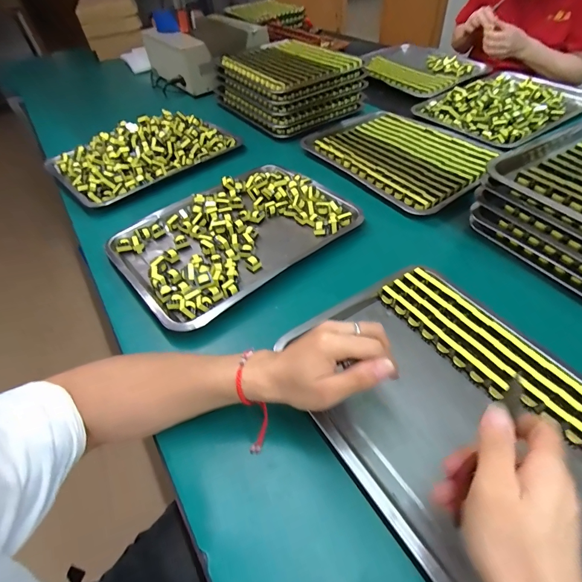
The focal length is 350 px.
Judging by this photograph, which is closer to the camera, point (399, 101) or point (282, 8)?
point (399, 101)

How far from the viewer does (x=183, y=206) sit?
654 millimetres

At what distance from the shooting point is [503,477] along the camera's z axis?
21.3 centimetres

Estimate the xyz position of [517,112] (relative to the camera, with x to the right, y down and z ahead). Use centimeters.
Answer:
(50.9, -40.0, 78.1)

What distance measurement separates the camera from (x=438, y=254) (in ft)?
2.094

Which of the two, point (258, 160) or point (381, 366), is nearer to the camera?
point (381, 366)

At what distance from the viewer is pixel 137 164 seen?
729 millimetres

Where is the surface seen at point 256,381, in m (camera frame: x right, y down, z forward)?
(-0.033, 0.087, 0.335)

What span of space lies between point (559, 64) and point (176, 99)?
118.9cm

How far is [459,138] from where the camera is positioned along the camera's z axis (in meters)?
0.763

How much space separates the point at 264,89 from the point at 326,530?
0.900 m

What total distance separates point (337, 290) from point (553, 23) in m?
1.142

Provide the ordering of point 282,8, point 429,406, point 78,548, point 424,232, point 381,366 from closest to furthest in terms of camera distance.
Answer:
point 381,366 < point 429,406 < point 424,232 < point 78,548 < point 282,8

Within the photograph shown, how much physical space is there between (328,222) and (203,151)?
15.94 inches

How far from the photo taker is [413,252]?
651mm

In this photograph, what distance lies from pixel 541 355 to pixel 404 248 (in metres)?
0.302

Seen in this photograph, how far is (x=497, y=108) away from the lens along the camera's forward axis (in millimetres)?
812

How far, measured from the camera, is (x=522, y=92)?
86.1 cm

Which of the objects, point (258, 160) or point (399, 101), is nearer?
point (258, 160)

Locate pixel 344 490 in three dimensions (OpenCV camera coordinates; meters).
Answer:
(0.052, 0.194, 0.339)

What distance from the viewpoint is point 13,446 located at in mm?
279

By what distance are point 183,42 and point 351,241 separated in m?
0.974

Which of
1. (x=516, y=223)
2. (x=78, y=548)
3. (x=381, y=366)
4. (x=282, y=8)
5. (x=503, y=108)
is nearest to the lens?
(x=381, y=366)
